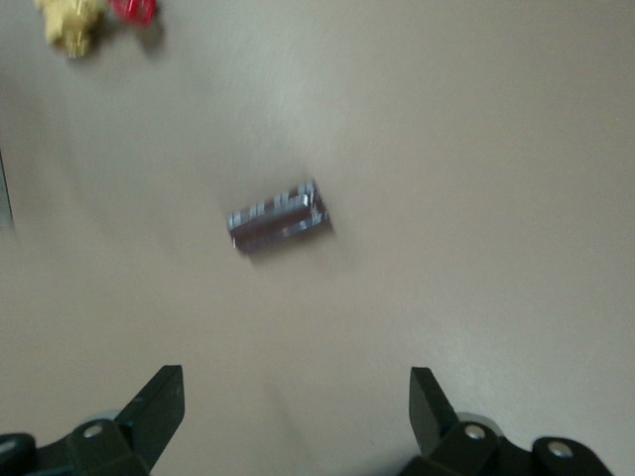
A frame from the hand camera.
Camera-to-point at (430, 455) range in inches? roughly 3.5 in
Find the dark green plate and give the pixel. I don't see a dark green plate.
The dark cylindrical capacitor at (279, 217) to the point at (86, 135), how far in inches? roughly 6.2 in
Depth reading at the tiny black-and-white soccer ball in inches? I can't tell, because I don't see any tiny black-and-white soccer ball.
